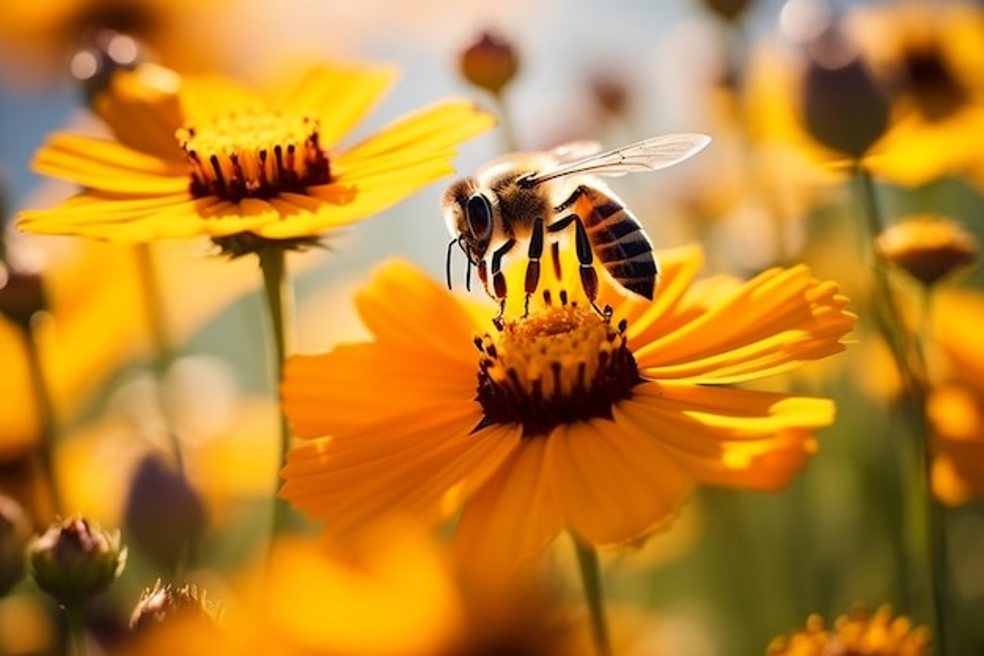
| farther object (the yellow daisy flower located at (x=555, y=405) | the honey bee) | The honey bee. |
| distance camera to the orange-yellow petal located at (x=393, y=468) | 134 millimeters. |
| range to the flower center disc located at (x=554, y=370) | 143 millimeters. |
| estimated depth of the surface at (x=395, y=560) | 101 millimeters. |
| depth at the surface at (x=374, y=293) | 152 millimeters. |
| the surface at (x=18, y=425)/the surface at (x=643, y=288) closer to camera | The surface at (x=643, y=288). |
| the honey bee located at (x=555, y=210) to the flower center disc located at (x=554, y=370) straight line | 25 millimeters. |
